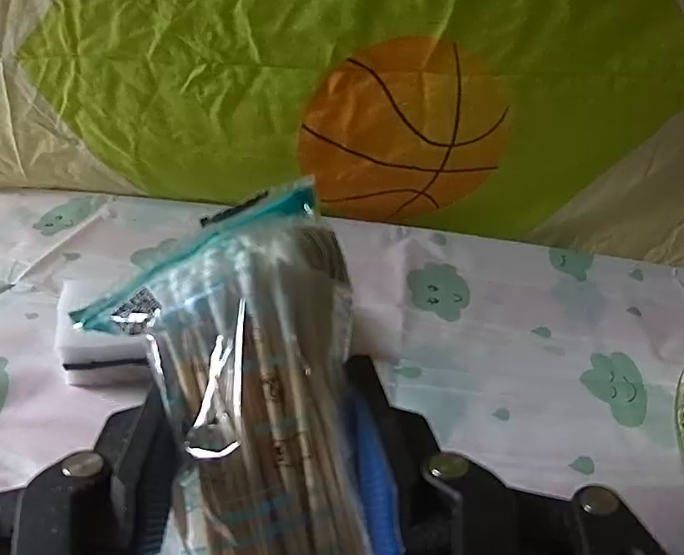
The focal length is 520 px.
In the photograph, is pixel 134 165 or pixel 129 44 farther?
pixel 134 165

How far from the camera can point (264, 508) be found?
89 millimetres

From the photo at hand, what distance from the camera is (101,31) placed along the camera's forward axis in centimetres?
30.8

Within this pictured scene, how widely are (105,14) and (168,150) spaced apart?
4.57 inches

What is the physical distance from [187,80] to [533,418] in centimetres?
30.7

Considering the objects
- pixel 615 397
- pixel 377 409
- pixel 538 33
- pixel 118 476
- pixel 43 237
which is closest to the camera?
pixel 118 476

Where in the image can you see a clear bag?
(273, 472)

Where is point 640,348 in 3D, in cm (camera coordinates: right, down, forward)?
(19.9, 4.9, 29.5)

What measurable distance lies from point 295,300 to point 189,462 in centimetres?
4.1

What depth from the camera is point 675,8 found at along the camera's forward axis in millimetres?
267

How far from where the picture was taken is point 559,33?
28.9 centimetres

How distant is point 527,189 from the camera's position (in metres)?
0.374

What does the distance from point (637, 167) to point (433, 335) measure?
0.748 feet

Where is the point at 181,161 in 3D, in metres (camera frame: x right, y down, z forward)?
(-0.122, -0.089, 0.371)

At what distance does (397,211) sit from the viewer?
39.7 cm

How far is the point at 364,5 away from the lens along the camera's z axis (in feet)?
0.955

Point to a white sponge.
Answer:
[102, 347]

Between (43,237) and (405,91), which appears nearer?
(405,91)

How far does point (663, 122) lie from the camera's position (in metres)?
0.326
